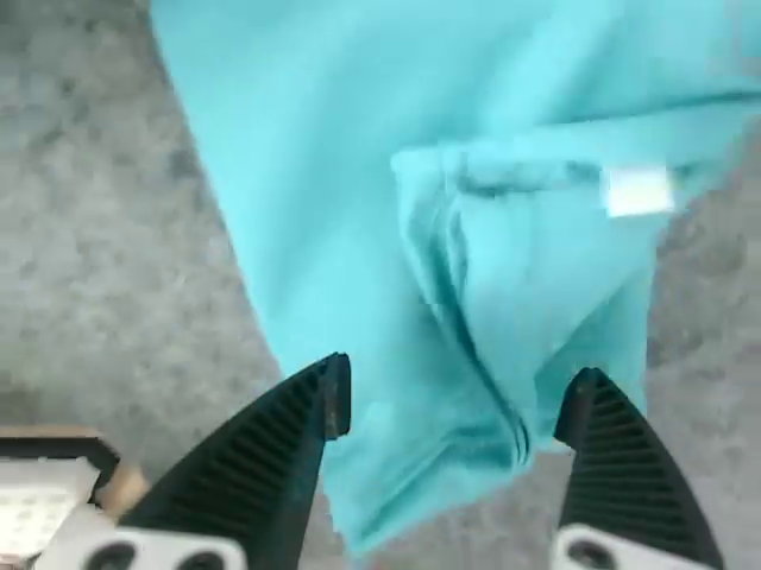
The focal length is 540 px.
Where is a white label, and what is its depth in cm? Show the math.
Position in the image: (636, 190)
Opposite edges: (602, 192), (672, 190)
Size in pixels = sqrt((672 - 602)**2 + (192 - 190)**2) = 70 px
True size ~ 2.1 cm
Depth = focal length * true size / size in pixels = 540 * 2.1 / 70 = 16.2 cm
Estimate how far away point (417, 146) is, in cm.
15.5
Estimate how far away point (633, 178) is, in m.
0.150
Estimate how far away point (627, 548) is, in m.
0.071
